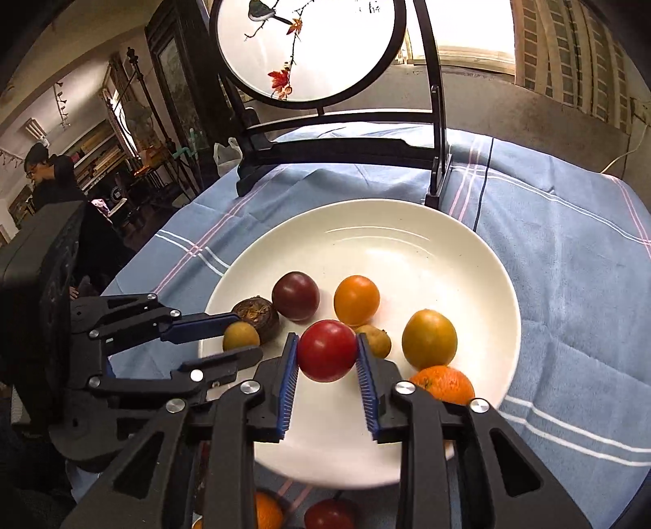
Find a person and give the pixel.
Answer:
(44, 171)

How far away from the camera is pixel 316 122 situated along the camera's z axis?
0.32 m

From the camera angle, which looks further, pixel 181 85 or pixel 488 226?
pixel 181 85

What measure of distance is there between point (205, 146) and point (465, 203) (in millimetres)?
1625

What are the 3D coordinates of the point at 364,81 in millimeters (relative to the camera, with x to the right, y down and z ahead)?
(48, -250, 246)

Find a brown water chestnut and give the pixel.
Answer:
(256,313)

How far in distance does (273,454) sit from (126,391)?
0.09 m

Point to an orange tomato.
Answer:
[356, 299]

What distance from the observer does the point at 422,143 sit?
0.39 metres

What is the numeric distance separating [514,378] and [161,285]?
16.78 inches

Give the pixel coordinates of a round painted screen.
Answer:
(309, 48)

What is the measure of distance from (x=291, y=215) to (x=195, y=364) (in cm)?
25.7

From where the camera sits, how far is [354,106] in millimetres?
909

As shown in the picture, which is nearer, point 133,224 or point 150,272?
point 150,272

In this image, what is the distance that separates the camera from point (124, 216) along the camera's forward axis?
8.765 feet

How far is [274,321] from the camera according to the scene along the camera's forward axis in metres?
0.20

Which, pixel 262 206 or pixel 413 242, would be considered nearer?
pixel 413 242

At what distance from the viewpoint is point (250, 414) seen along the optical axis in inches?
2.70

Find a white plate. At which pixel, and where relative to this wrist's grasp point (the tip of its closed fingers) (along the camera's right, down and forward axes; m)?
(448, 244), offset (0.109, -0.066, 0.079)

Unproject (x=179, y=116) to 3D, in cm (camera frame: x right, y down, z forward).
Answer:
(-104.7, -113.9, 127.1)

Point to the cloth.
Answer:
(569,285)

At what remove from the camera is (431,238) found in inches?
8.70

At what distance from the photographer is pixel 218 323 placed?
0.16m
